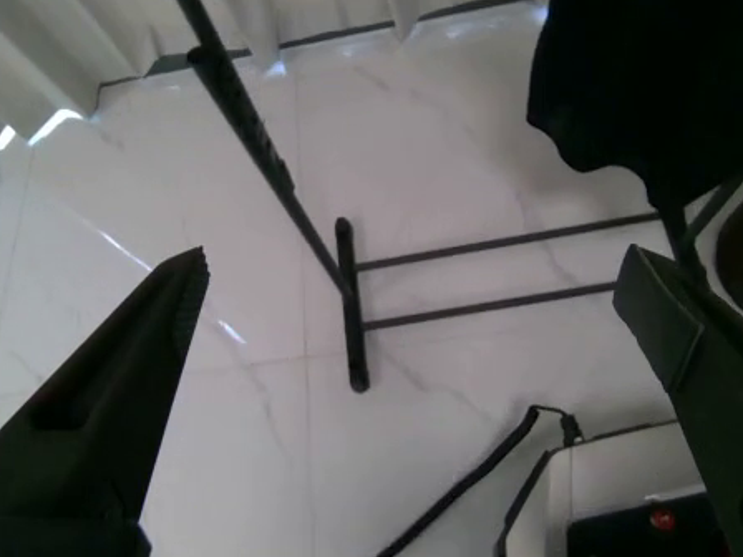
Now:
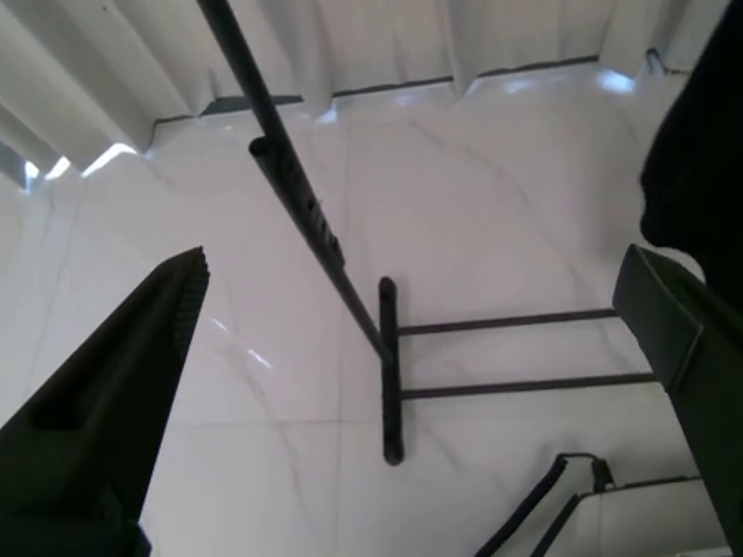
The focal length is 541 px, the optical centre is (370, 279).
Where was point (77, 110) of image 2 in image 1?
[16, 76]
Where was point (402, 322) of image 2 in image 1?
[359, 258]
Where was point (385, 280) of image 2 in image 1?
[341, 221]
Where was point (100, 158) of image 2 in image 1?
[45, 125]
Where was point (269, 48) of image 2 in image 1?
[208, 1]
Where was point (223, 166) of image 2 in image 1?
[172, 125]
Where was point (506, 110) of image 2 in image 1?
[448, 51]
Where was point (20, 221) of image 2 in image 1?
out of view
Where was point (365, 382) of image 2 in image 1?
[328, 318]
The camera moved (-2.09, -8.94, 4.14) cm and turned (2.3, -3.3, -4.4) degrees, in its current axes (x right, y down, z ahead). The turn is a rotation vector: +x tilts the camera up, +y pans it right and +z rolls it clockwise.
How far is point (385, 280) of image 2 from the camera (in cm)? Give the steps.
Match in image 1: (341, 221)
Lens distortion: small
Without the rotation = (341, 221) rotated by (-2.3, 3.3, 4.4) degrees = (376, 242)
Parallax in y = 242 − 280 = -38 px
Pixels from centre = 242 − 279 = -37 px
Depth = (focal length × move down − pixels from centre × move ahead) / parallax = (541 × (-8.94) − (-37) × 4.14) / (-38) = (-4836.54 − (-153.18)) / (-38) = -4683.36 / (-38) = 123.2 cm
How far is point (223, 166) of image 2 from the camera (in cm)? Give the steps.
Match in image 1: (172, 125)
Lens distortion: small
Without the rotation = (172, 125) rotated by (-2.3, 3.3, 4.4) degrees = (220, 138)
Parallax in y = 138 − 166 = -28 px
Pixels from centre = 138 − 279 = -141 px
Depth = (focal length × move down − pixels from centre × move ahead) / parallax = (541 × (-8.94) − (-141) × 4.14) / (-28) = (-4836.54 − (-583.74)) / (-28) = -4252.8 / (-28) = 151.9 cm
